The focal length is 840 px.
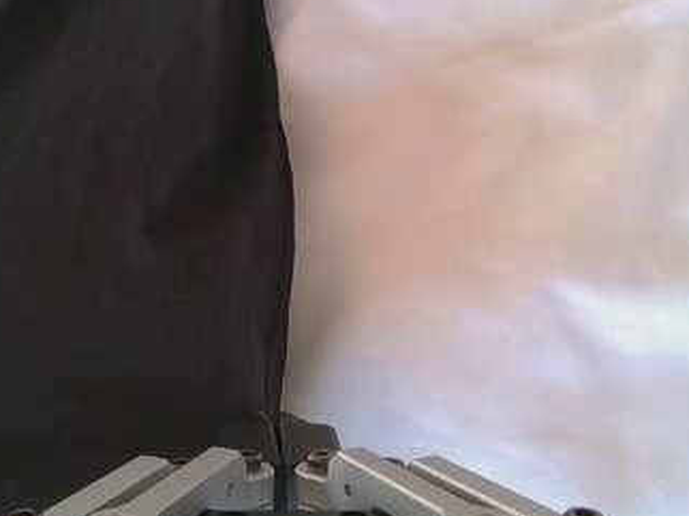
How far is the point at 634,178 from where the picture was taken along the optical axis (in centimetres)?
29.0

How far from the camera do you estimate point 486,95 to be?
1.089 feet

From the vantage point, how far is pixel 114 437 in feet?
0.834

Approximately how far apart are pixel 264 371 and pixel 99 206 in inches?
4.05

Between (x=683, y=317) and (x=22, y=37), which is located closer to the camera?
(x=683, y=317)

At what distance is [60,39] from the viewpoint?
38.7cm

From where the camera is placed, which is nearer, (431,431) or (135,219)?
(431,431)

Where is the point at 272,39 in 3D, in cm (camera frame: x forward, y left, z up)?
(38.6, 3.4, 10.1)

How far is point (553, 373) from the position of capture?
0.837ft

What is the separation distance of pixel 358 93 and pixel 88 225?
0.124m

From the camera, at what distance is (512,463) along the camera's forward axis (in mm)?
243

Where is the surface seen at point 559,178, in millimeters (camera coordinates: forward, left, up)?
(298, -72, 27)

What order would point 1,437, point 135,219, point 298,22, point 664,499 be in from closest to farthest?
point 664,499 → point 1,437 → point 135,219 → point 298,22

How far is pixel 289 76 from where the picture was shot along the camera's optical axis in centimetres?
36.9

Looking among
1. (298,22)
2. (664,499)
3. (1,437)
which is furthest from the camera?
(298,22)

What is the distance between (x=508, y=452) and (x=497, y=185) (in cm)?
9.9

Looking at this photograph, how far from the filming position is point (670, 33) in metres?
0.326

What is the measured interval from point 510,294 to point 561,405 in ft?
0.133

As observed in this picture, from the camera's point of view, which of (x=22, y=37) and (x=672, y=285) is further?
(x=22, y=37)

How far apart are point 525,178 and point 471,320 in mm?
61

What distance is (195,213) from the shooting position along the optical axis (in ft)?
1.005

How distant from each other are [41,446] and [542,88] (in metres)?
0.221

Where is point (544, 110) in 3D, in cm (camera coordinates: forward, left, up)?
(32.0, -7.2, 5.4)
